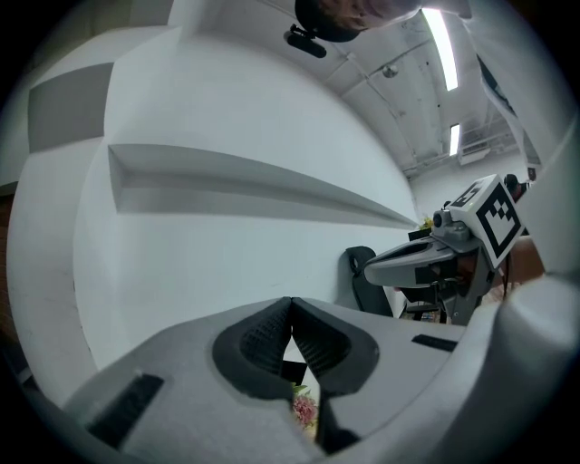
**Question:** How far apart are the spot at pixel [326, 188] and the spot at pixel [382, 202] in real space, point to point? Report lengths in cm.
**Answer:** 85.9cm.

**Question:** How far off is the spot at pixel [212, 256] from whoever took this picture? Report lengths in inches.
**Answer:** 17.2in.

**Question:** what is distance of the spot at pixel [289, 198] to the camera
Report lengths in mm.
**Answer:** 699mm.

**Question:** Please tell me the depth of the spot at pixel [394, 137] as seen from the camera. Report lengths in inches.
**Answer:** 79.8in.

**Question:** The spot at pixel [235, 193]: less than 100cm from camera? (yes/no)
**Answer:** Yes.

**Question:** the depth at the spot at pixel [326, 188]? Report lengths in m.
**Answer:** 0.715m.

